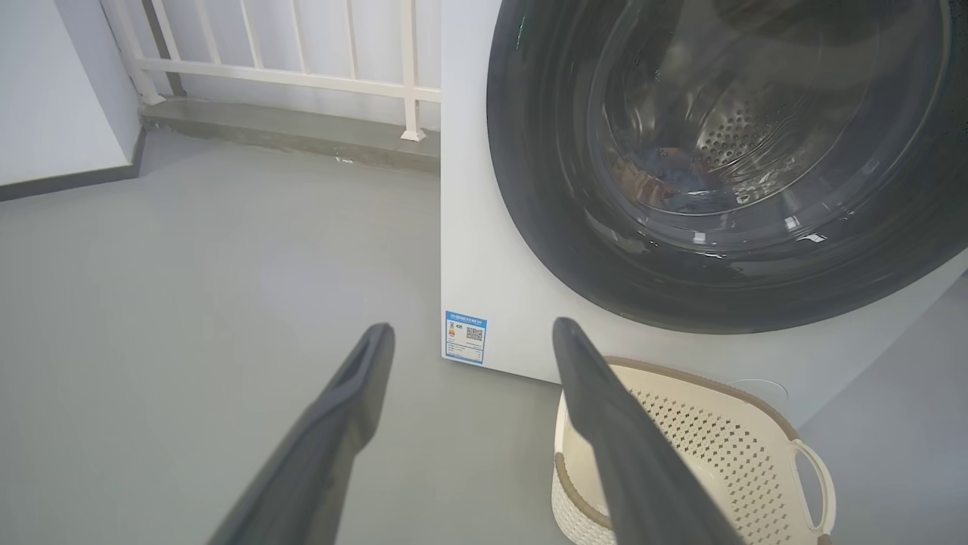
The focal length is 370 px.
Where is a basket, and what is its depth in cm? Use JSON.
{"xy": [703, 455], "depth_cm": 55.3}
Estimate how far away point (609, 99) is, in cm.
36.4
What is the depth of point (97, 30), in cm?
106.5
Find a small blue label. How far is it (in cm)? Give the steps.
Position in the image: (465, 336)
Endpoints: (444, 336), (485, 339)
Span in the image = sqrt((485 - 444)**2 + (339 - 336)**2) = 41 px
Actual span ~ 6.9 cm
Distance = focal length * actual span / span in the image = 370 * 6.9 / 41 = 62.3 cm
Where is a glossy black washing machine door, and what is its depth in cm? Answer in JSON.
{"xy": [544, 188], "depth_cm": 39.6}
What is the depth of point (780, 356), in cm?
49.0
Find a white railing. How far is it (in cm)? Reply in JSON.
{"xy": [286, 77], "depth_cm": 123.2}
